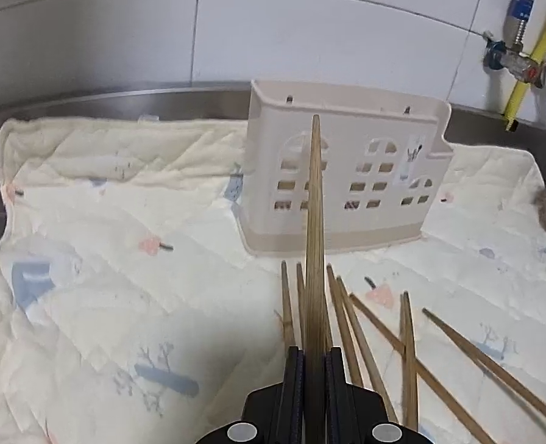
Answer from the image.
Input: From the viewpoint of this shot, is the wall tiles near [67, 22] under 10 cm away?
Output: no
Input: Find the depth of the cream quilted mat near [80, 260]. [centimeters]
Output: 29.7 cm
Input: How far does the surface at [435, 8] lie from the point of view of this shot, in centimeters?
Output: 36.6 cm
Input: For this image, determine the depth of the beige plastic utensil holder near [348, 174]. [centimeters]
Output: 29.7 cm
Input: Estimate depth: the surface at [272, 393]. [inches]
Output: 3.8 in
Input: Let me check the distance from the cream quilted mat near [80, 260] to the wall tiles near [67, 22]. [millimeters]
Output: 232 mm
